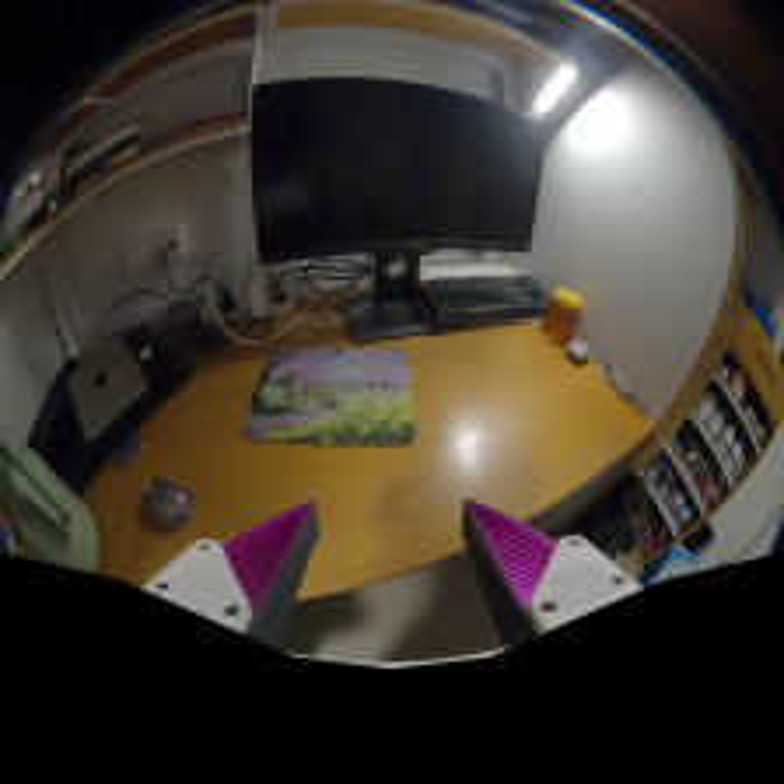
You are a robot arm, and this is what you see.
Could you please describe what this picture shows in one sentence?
A gripper with two jaws reaches toward a wooden desk that holds a monitor, a keyboard, a flowery mat, a mouse and a few other items.
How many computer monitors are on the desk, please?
Just one
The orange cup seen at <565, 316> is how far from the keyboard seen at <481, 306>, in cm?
20.3 centimeters
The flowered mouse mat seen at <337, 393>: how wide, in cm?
26.3 centimeters
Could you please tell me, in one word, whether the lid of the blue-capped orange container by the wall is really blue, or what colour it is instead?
Yellow
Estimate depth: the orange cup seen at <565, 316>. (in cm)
60.7 centimeters
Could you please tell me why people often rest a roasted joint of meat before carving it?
Resting lets the juices settle back into the meat, so it stays moist when carved.
